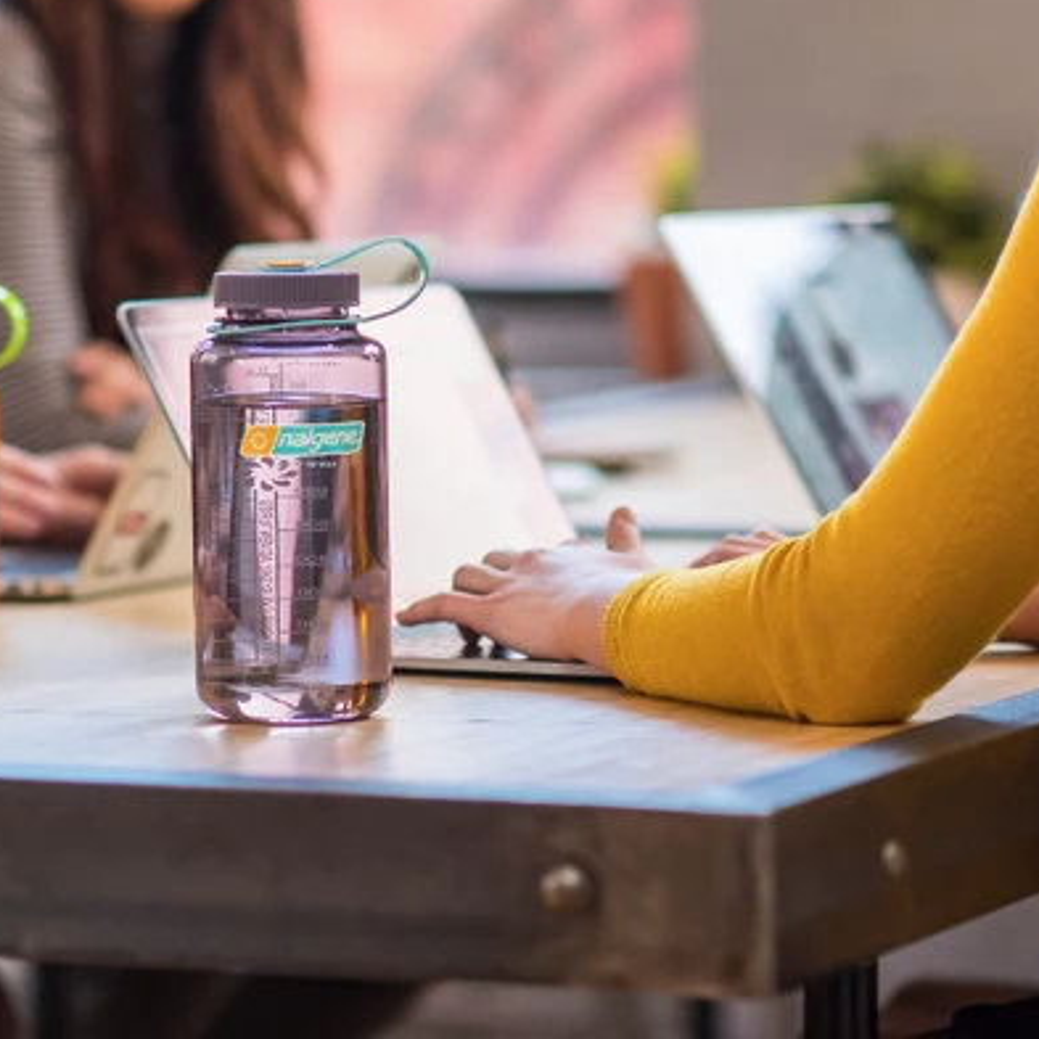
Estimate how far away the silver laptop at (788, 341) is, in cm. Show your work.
Opposite edges: (678, 213), (838, 507)
Real size: about 18.6 cm
Size in pixels = sqrt((838 - 678)^2 + (507 - 213)^2) = 335 px
Focal length: about 6390 px
Depth = focal length * real size / size in pixels = 6390 * 18.6 / 335 = 354.8 cm
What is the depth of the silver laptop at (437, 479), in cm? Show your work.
Opposite edges: (122, 308), (596, 678)
Real size: about 30.6 cm
Size in pixels = sqrt((596 - 122)^2 + (678 - 308)^2) = 601 px
Depth = focal length * real size / size in pixels = 6390 * 30.6 / 601 = 325.3 cm
